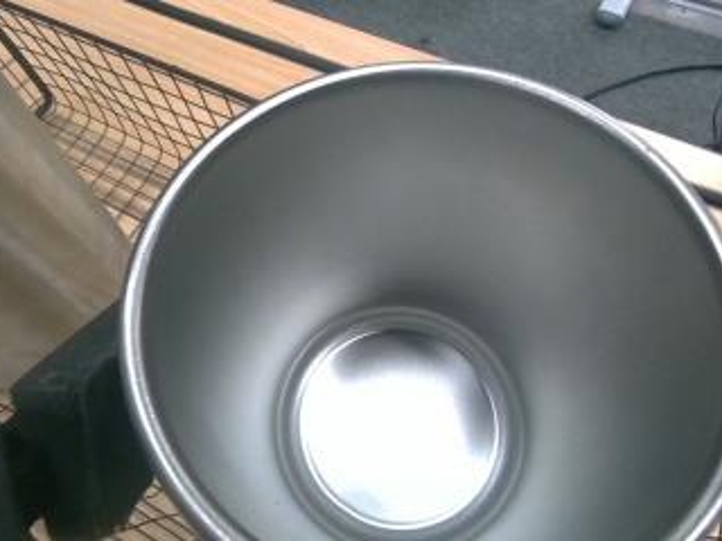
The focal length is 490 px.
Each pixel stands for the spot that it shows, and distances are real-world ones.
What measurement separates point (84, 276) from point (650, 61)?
1459 mm

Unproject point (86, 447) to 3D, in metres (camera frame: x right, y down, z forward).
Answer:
(-0.035, 0.023, 0.063)

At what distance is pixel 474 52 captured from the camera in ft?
4.18

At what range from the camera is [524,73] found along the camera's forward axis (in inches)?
48.78

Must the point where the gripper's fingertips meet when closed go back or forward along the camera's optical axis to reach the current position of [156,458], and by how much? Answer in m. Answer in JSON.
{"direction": "back", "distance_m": 0.055}

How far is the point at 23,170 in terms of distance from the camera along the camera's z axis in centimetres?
15.2

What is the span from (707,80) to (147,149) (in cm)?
142.2

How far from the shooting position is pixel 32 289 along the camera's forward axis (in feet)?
0.56

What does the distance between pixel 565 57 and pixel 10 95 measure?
137.5cm

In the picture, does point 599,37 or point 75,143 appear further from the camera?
point 599,37

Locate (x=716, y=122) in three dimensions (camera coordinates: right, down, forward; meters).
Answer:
(0.851, -0.354, 1.146)

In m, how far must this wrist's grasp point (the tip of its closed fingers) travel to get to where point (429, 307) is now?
0.006

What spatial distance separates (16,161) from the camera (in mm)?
149

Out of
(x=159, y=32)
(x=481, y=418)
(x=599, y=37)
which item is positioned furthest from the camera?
(x=599, y=37)

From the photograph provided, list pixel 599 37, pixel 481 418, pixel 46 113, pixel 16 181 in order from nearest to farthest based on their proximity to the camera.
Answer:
pixel 481 418
pixel 16 181
pixel 46 113
pixel 599 37

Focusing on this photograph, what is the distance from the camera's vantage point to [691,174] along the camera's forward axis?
0.26 meters

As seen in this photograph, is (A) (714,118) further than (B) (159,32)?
Yes

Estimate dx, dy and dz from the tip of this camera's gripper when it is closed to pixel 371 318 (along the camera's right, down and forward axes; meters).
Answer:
(-0.009, 0.005, 0.005)

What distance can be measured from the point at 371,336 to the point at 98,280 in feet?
0.44

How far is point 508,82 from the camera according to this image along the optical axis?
7.6 centimetres

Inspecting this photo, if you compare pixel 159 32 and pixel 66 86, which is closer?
pixel 66 86

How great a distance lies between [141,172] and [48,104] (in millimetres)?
78

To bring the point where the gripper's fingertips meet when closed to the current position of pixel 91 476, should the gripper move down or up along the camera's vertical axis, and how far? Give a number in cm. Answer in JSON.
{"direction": "down", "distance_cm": 2.0}

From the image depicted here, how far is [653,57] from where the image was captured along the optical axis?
1.25 meters

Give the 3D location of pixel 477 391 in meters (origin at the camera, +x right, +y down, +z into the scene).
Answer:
(0.027, 0.028, 0.111)

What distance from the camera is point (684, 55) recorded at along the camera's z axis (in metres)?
1.25

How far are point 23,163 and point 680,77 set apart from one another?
147.0 centimetres
